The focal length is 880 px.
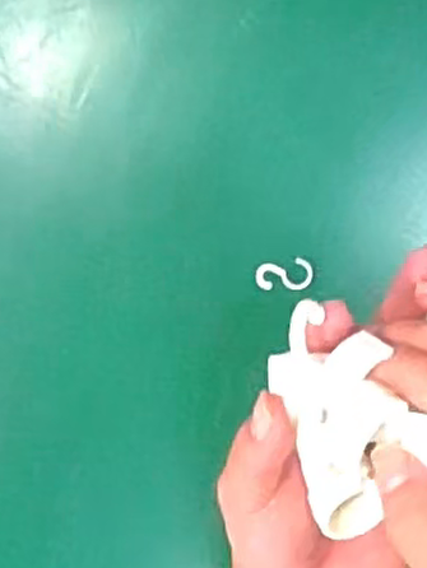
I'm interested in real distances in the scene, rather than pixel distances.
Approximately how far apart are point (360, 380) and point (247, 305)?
0.64 m

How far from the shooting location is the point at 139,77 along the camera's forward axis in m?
0.90

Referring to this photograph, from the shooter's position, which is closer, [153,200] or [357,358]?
[357,358]

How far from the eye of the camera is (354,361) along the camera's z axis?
0.987 ft

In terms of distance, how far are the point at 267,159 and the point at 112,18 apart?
0.21m

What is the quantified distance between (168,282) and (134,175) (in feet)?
0.39

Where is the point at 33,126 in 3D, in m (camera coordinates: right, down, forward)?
(-0.188, -0.166, 0.939)

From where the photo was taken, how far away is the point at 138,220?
0.94 meters

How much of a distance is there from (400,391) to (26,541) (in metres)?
0.78

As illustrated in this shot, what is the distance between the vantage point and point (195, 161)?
3.016 feet

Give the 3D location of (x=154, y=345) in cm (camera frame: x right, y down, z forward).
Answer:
(-6.2, 6.6, 95.2)

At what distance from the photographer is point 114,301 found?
954 mm

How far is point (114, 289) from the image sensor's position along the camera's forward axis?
0.95 meters

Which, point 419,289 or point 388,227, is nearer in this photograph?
point 419,289

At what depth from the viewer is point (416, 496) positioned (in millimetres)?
288

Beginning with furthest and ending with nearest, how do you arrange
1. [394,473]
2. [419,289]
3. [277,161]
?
[277,161] → [419,289] → [394,473]

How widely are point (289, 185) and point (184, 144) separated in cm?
11.8

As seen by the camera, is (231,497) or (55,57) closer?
(231,497)

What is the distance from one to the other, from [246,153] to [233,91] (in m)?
0.07

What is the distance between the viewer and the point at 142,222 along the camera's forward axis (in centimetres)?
93.4

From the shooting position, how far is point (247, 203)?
925mm

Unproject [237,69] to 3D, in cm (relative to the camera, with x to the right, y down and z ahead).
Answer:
(2.5, -22.1, 90.3)

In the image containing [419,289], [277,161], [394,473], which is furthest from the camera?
[277,161]
